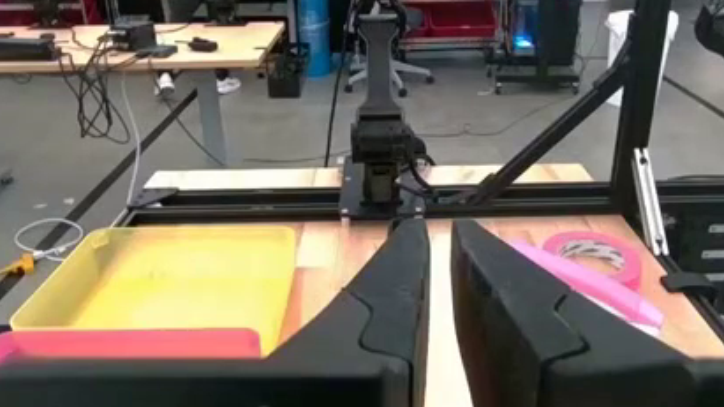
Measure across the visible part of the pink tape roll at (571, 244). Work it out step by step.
True size ≈ 11.5 cm
Edge pixels: (559, 234), (639, 270)
Size in pixels = √((639 - 559)² + (270 - 234)²) = 88 px
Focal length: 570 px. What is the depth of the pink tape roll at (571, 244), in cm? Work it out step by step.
Depth = focal length × true size / size in pixels = 570 × 11.5 / 88 = 74.5 cm
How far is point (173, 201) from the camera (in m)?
0.872
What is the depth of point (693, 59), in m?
4.578
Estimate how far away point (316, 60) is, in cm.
416.5
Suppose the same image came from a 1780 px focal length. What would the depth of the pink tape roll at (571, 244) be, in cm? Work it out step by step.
Depth = focal length × true size / size in pixels = 1780 × 11.5 / 88 = 232.6 cm
